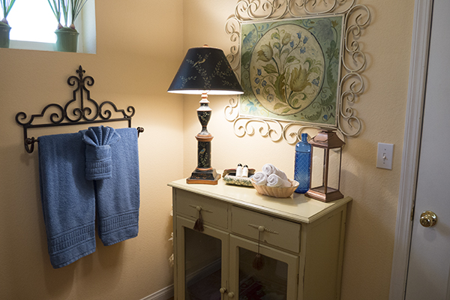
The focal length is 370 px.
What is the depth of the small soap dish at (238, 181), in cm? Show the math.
Opposite edges: (222, 173), (252, 176)
True span ≈ 15.2 cm
Span in pixels = sqrt((252 - 222)^2 + (176 - 173)^2) = 30 px
Distance = focal length * true span / span in pixels = 370 * 15.2 / 30 = 187.5 cm
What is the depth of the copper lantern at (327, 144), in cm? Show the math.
Opposite edges: (326, 130), (325, 202)
True span ≈ 33.5 cm
Span in pixels = sqrt((326 - 325)^2 + (202 - 130)^2) = 72 px
Distance = focal length * true span / span in pixels = 370 * 33.5 / 72 = 172.2 cm
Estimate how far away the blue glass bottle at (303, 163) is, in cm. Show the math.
Opposite edges: (304, 132), (301, 193)
True span ≈ 28.8 cm
Span in pixels = sqrt((304 - 301)^2 + (193 - 132)^2) = 61 px
Distance = focal length * true span / span in pixels = 370 * 28.8 / 61 = 174.7 cm
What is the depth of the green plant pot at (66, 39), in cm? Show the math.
Opposite edges: (66, 26), (66, 52)
True span ≈ 12.6 cm
Span in pixels = 52 - 26 = 26 px
Distance = focal length * true span / span in pixels = 370 * 12.6 / 26 = 179.3 cm
